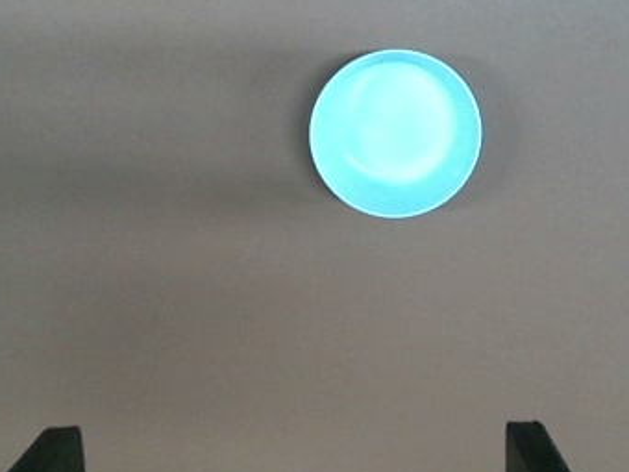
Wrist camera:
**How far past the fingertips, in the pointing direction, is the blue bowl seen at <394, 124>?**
38.1 cm

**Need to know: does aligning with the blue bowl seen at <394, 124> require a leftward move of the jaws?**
no

